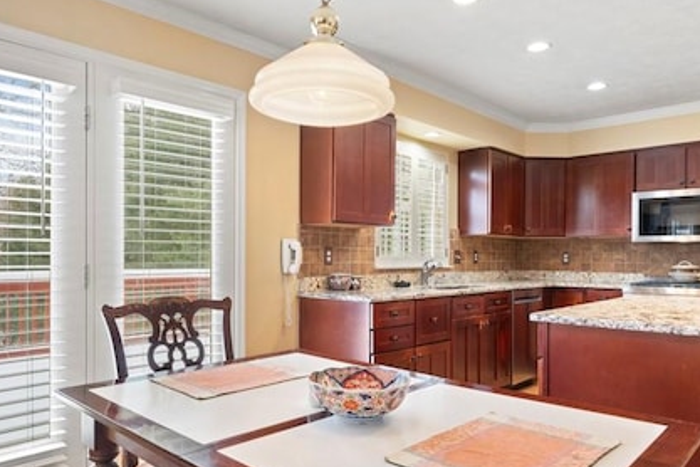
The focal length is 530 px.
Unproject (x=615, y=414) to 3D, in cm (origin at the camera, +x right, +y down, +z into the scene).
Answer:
(65, 44, 128)

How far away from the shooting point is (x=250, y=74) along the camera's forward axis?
10.6ft

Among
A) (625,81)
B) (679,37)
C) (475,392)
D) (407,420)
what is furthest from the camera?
(625,81)

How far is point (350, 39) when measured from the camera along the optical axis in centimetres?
330

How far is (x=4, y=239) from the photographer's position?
2201 millimetres

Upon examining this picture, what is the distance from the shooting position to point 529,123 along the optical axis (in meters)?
5.42

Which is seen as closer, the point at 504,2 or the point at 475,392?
the point at 475,392

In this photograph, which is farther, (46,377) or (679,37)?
(679,37)

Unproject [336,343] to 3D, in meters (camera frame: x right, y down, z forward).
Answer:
(-0.09, 0.70, 3.26)

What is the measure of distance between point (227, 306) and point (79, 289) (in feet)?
2.82

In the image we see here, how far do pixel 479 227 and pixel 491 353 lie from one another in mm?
1267

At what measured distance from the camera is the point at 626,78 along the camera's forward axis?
406 centimetres

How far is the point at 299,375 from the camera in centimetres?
167

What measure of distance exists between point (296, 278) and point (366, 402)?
2299 mm

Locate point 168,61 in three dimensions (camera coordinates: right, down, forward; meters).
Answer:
(-0.96, -0.90, 2.83)

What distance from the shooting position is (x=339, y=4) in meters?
2.86

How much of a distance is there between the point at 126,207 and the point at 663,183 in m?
4.45

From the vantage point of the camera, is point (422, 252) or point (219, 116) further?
point (422, 252)

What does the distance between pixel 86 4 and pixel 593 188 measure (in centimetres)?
449

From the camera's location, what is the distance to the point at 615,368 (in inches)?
86.2

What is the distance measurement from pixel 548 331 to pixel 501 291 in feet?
6.47

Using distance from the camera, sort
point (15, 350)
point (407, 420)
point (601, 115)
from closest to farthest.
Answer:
point (407, 420), point (15, 350), point (601, 115)

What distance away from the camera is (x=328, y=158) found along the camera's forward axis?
3.39 metres
